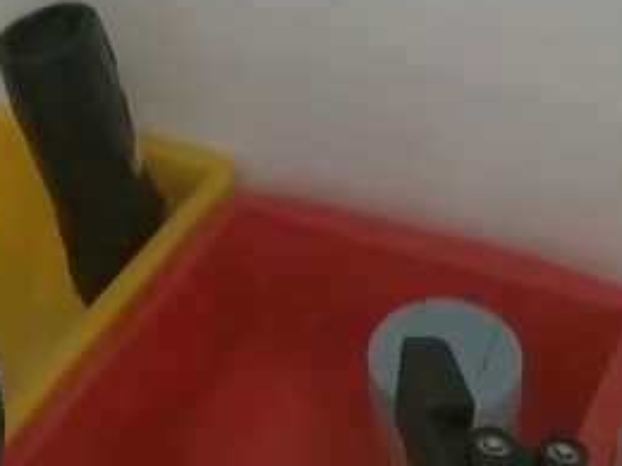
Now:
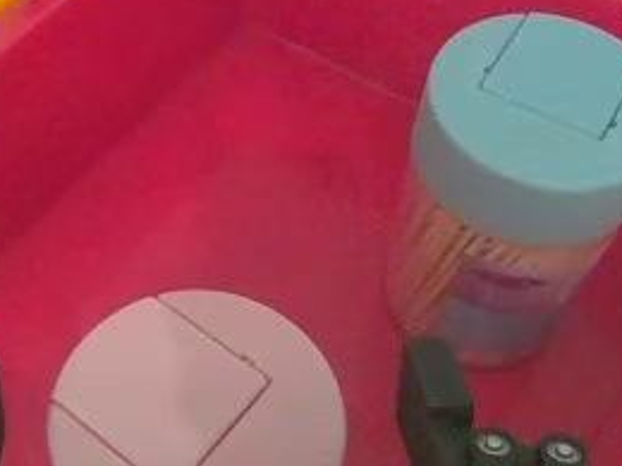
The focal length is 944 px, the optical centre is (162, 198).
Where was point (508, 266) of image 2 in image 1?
hidden
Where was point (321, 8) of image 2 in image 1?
[308, 299]
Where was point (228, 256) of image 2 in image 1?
out of view
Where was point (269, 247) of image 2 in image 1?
out of view
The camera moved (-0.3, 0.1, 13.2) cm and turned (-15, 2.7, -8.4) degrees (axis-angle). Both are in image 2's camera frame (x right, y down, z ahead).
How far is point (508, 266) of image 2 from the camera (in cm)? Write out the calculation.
In image 1: hidden, so can't triangulate
Estimated depth ≈ 20.3 cm
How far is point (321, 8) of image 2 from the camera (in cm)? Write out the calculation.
In image 1: (308, 299)
Lens distortion: small
Corrected for the turn = (308, 299) rotated by (15, -2.7, 8.4) degrees = (265, 68)
Shift in y = 68 - 8 = 60 px
Pixels from centre = 68 - 198 = -130 px
Depth = (focal length · move down - pixels from centre · move ahead) / shift = (944 · 0.1 - (-130) · 13.2) / 60 = (94.4 - (-1716)) / 60 = 1810.4 / 60 = 30.2 cm
